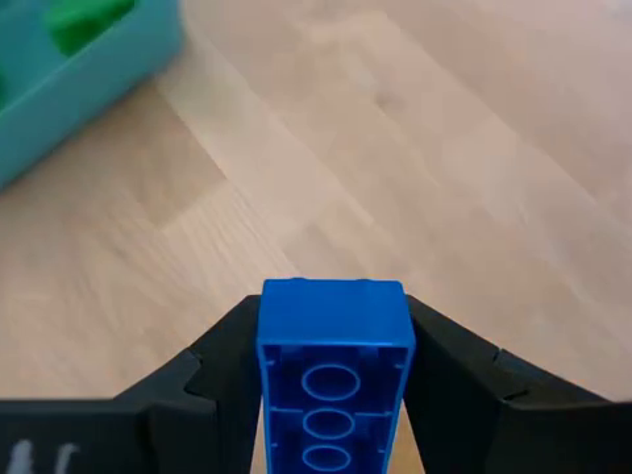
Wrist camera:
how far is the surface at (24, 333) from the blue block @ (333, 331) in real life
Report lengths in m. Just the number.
0.20
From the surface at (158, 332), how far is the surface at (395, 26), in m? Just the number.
0.22
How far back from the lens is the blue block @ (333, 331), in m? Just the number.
0.09
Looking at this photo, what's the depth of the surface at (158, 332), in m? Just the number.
0.21
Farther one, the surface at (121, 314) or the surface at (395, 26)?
surface at (395, 26)
